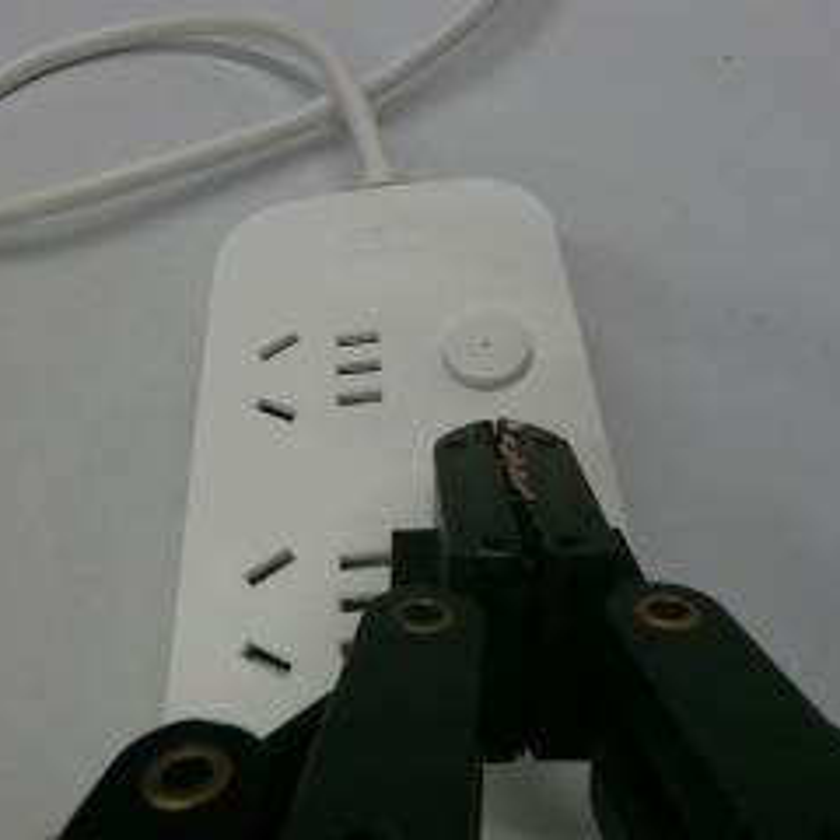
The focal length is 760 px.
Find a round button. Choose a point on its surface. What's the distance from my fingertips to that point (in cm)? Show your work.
Where the fingertips would meet: at (482, 463), depth ≈ 11.2 cm
Round button: at (488, 344), depth ≈ 12.8 cm
Forward = object depth - fingertip depth = 12.8 - 11.2 = 1.6 cm
Right of the fingertips ≈ 0.2 cm
Down from the fingertips ≈ -1.9 cm
Straight-line distance = √(forward² + right² + down²) = √(1.6² + 0.2² + (-1.9)²) = 2.5 cm
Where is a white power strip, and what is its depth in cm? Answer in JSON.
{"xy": [393, 323], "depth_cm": 13.6}
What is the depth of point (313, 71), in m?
0.231
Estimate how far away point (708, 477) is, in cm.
14.7
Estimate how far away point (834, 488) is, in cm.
14.3
